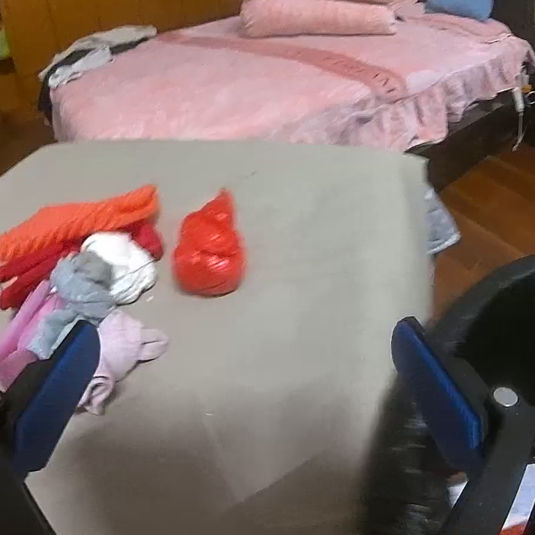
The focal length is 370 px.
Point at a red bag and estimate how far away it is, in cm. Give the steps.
Location: (207, 256)
Edge pixels: (173, 252), (239, 238)
Apparent size = sqrt((239 - 173)^2 + (252 - 238)^2) = 67 px
True size: about 4.8 cm
Distance = focal length * true size / apparent size = 370 * 4.8 / 67 = 26.5 cm
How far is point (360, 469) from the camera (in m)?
0.14
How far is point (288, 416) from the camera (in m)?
0.18
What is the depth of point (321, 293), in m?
0.25
